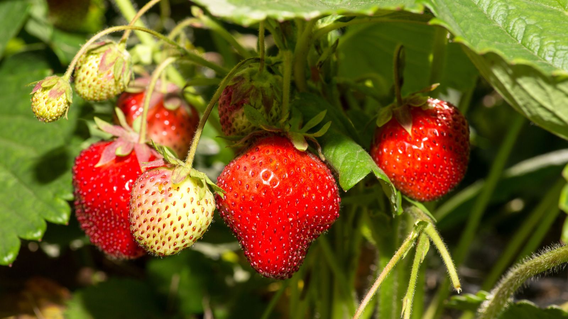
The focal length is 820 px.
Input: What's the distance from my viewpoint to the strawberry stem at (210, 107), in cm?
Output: around 23.5 cm
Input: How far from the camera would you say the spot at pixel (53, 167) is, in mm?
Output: around 305 mm
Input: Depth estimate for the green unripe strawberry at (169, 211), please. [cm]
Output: around 23.0 cm
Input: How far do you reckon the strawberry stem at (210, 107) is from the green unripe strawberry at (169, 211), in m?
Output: around 0.032 m
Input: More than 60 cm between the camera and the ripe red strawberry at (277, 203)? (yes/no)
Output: no
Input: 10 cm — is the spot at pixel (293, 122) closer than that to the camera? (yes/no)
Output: no
